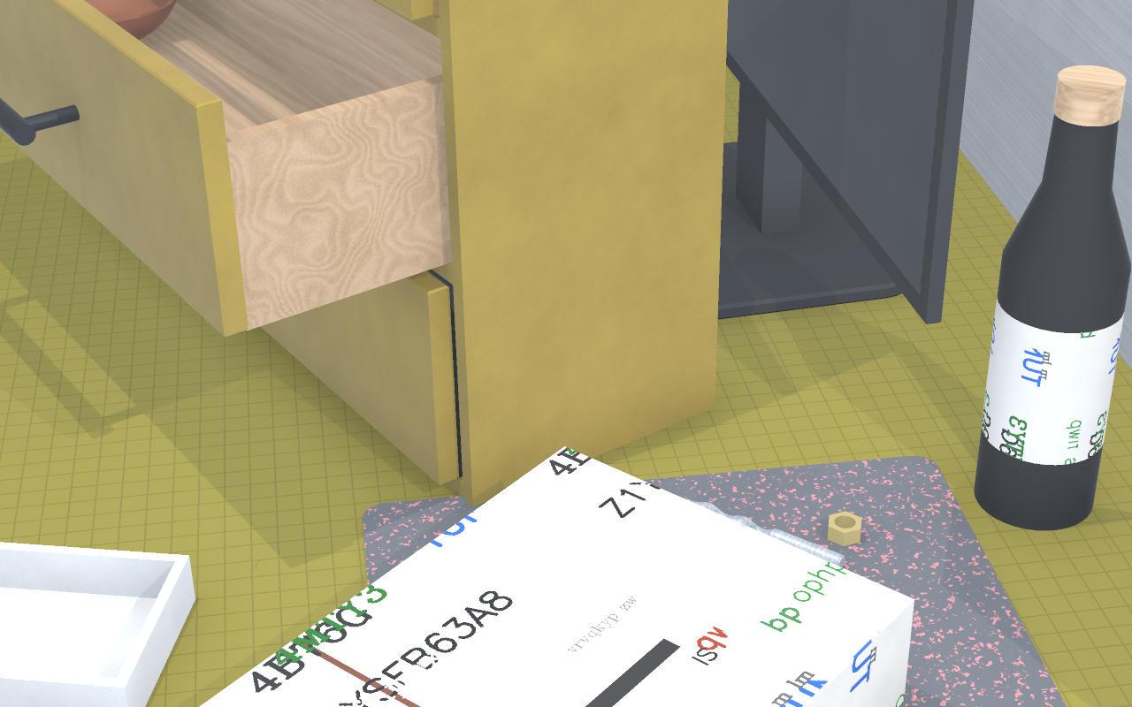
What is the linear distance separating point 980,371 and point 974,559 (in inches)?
7.09

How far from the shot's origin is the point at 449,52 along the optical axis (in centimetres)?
84.7

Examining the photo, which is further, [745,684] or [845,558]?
[845,558]

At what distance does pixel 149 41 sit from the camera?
1155mm

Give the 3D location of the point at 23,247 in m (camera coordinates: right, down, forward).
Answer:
(-0.349, -0.068, 1.227)

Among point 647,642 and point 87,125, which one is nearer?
point 647,642

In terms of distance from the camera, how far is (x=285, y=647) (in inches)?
31.10

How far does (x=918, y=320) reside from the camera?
44.61 inches

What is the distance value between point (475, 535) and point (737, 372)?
0.28 m

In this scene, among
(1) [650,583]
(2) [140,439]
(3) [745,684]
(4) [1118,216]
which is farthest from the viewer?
(2) [140,439]

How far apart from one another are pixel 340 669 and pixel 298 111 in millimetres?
393

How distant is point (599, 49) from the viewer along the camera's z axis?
2.934 feet

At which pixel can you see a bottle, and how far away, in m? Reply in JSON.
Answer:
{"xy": [1058, 321], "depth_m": 0.892}

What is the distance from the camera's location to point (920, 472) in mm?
996

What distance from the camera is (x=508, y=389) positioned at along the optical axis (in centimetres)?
95.4

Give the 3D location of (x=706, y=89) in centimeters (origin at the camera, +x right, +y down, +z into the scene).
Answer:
(6.9, -13.1, 94.5)

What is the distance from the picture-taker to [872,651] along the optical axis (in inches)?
31.23

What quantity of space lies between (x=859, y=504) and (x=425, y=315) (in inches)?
9.53
